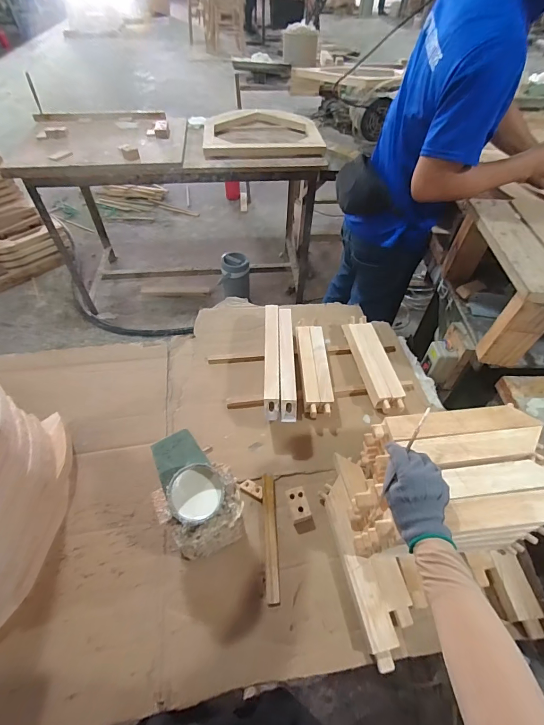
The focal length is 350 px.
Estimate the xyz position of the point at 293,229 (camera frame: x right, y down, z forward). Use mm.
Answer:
(148, -921, 2419)

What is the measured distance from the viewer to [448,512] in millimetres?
500

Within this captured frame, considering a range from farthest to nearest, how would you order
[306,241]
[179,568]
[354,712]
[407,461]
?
1. [306,241]
2. [354,712]
3. [179,568]
4. [407,461]

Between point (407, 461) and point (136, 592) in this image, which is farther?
point (136, 592)

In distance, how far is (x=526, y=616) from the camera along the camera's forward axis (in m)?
0.557

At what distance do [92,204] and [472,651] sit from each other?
105.95 inches

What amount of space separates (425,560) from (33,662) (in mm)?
618

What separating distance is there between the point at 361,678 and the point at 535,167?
148.5cm

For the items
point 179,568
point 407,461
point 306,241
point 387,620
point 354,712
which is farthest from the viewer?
point 306,241

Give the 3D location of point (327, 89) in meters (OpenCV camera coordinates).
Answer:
(0.357, -1.759, 2.255)

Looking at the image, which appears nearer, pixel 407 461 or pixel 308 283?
pixel 407 461

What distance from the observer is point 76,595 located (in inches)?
23.53

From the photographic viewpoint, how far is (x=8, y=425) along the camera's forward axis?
0.551 metres

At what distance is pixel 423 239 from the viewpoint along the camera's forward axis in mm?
1083

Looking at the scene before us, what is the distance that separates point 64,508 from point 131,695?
0.326 metres

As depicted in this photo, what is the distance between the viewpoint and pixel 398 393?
78.1 cm

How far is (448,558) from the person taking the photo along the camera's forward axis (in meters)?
0.406

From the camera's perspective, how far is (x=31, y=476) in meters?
0.587

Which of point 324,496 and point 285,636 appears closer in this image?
point 285,636

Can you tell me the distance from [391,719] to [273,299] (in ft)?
6.140

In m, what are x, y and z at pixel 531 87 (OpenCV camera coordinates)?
(1.009, -1.073, 1.364)

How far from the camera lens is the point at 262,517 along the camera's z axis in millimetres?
663

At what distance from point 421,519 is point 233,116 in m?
2.001
